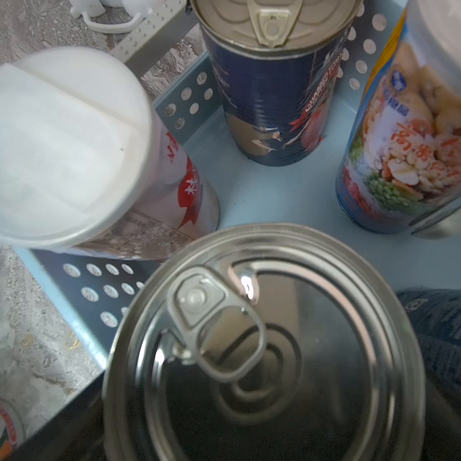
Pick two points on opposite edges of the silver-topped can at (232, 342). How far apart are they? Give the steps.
True size ≈ 7.0 cm
Edges: (114, 343), (416, 341)
Size in the image = √((416 − 114)² + (343 − 341)²) = 302 px
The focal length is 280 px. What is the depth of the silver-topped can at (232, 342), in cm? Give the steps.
Depth = focal length × true size / size in the image = 280 × 7.0 / 302 = 6.5 cm
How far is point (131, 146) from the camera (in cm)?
8.9
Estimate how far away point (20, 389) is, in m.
0.189
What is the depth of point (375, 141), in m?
0.115
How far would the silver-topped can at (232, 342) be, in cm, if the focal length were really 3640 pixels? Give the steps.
Depth = focal length × true size / size in the image = 3640 × 7.0 / 302 = 84.4 cm
